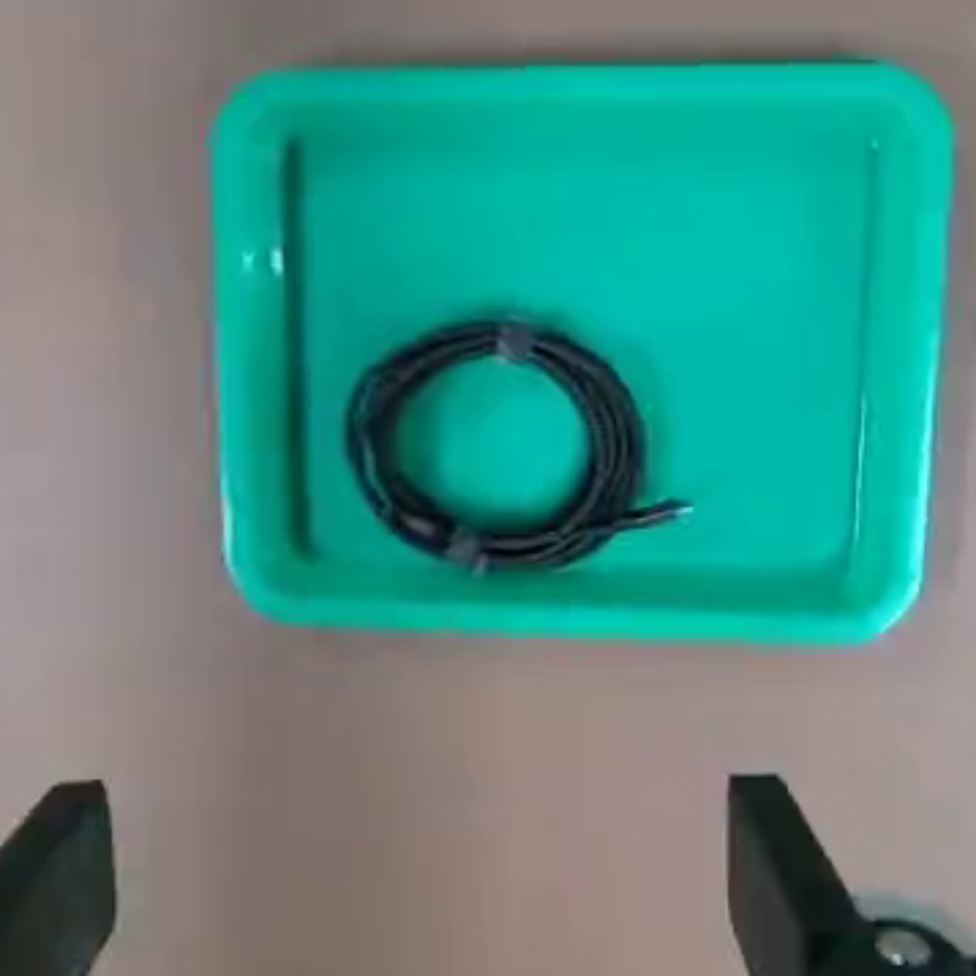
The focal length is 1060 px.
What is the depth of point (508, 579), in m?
0.527
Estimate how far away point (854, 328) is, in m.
0.497
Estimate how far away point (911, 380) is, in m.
0.481
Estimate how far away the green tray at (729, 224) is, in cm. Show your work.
True span ≈ 33.5 cm
Edges: (219, 353), (939, 353)
Span in pixels = 939 − 219 = 720 px
Distance = focal length × true span / span in pixels = 1060 × 33.5 / 720 = 49.3 cm
